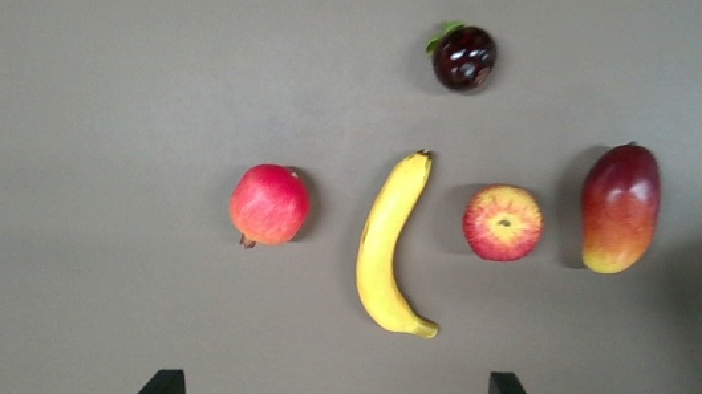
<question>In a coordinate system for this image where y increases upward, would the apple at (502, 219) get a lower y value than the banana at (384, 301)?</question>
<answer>no</answer>
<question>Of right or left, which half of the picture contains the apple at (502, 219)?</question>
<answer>right</answer>
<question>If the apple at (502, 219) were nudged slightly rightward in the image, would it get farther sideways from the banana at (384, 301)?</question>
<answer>yes</answer>
